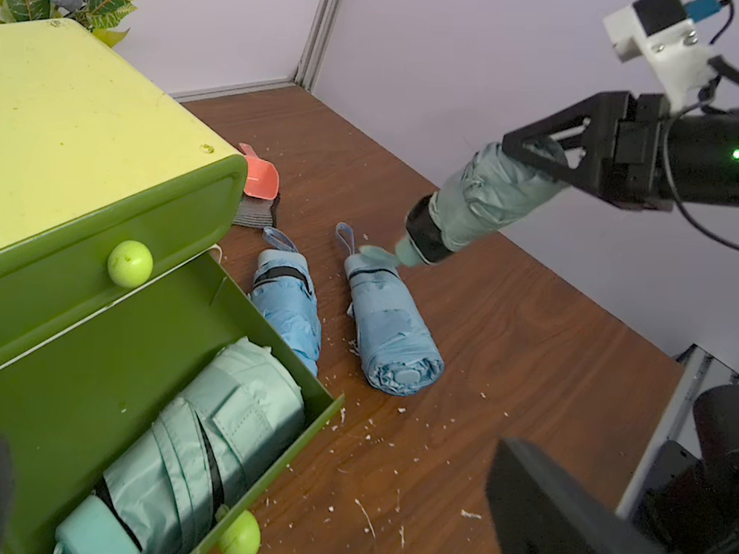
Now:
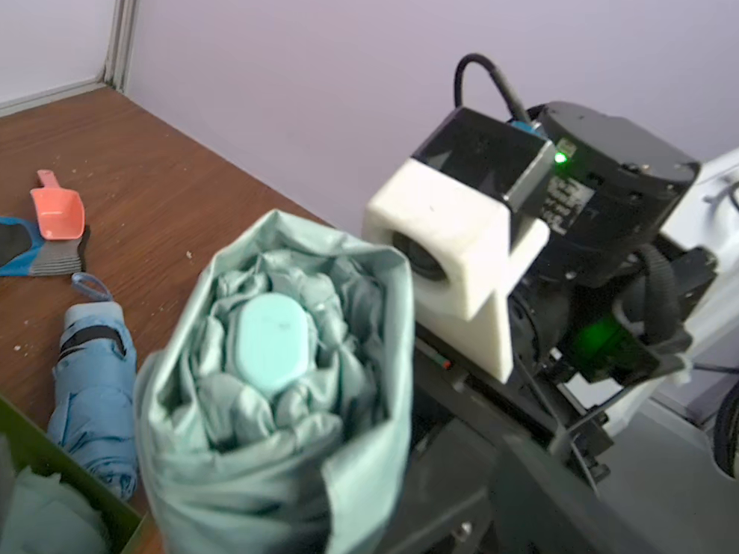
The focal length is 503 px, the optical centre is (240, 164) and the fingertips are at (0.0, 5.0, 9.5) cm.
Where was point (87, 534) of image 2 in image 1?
[290, 397]
